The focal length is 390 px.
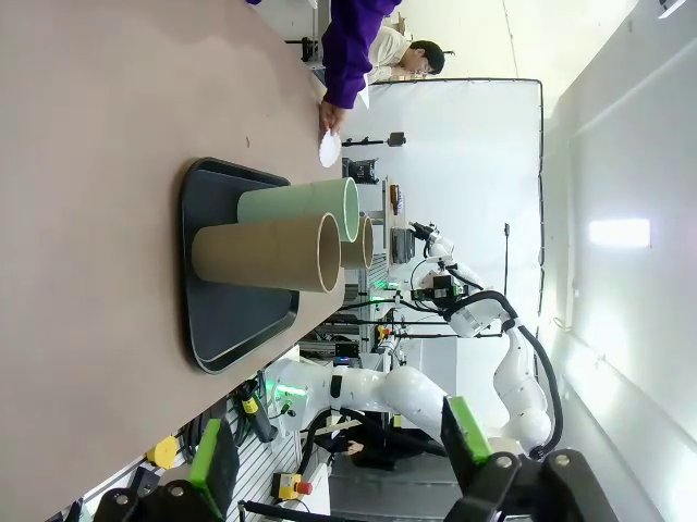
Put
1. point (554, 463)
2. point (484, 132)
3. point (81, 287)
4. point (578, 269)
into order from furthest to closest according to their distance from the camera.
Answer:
point (578, 269) → point (484, 132) → point (81, 287) → point (554, 463)

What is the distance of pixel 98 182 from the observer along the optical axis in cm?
28.5

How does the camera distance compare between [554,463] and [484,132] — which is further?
[484,132]

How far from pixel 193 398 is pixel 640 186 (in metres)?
3.160

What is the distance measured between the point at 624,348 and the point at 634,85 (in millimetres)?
2064

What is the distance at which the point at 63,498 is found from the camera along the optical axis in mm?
224

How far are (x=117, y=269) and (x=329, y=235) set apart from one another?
231 mm

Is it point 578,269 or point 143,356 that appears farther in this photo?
point 578,269

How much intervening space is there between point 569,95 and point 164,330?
436.1cm

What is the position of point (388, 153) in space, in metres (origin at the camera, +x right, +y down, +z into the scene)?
(0.357, -0.894, 2.942)

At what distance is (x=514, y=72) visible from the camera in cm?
342.8

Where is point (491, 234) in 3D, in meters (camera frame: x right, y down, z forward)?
(1.134, -0.269, 2.844)

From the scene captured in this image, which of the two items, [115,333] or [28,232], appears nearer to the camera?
[28,232]

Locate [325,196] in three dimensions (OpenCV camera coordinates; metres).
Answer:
(-0.021, -0.091, 0.480)

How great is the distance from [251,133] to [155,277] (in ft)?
0.957

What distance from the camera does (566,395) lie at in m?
3.337

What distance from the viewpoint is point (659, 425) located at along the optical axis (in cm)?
188.0

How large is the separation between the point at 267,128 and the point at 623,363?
312.7cm

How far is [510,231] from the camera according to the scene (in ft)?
9.227

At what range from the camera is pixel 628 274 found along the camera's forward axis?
2.517m

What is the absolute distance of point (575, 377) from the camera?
3183 mm

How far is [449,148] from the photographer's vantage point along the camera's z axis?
2.840 metres

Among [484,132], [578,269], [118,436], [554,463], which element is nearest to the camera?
[554,463]
